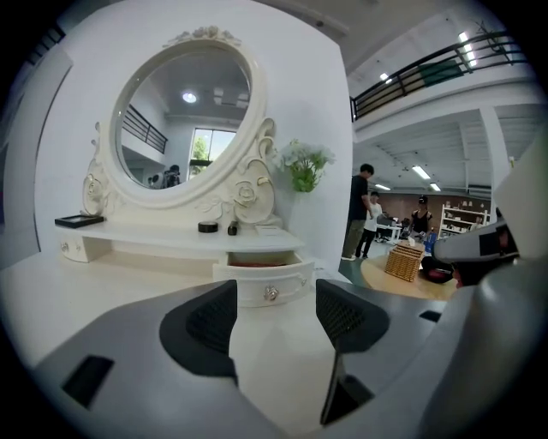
Estimate how far from the lens the point at [238, 255] is.
(A) 5.8 cm
(B) 2.8 cm
(C) 24.2 cm
(D) 11.9 cm
(C)

Find the distance between the point at [240, 235] and the camera.
(A) 74.1 cm
(B) 119.3 cm
(C) 28.6 cm
(D) 46.1 cm
(C)

Does the camera see the point at [383, 174] at a greater distance than the point at [234, 202]?
(A) Yes
(B) No
(A)

How much more depth does the point at [366, 203] have than the point at [282, 323]?
(A) 171.7 cm
(B) 86.6 cm
(C) 43.6 cm
(D) 22.0 cm
(A)

Estimate the real-world distance between the point at [366, 203] and the point at [282, 323].
(A) 230.5 cm
(B) 408.9 cm
(A)

Camera-to-point at [266, 147] range?
(A) 20.0 cm
(B) 33.7 cm
(B)

